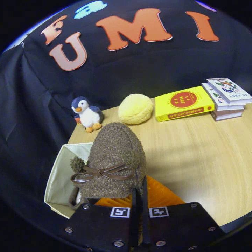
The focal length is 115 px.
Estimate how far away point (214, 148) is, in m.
0.346
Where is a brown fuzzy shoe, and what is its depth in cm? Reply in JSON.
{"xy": [116, 154], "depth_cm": 13.3}
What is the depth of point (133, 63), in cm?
54.2
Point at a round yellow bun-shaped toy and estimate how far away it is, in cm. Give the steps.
Location: (135, 108)
Edge pixels: (117, 109), (153, 109)
Apparent size = 153 − 117 = 36 px
Physical size ≈ 15.7 cm
Distance = focal length × physical size ÷ apparent size = 115 × 15.7 ÷ 36 = 50.2 cm
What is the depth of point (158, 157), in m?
0.395
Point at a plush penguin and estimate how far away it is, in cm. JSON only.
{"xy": [88, 113], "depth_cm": 55.6}
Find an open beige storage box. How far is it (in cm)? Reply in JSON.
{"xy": [62, 175], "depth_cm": 29.3}
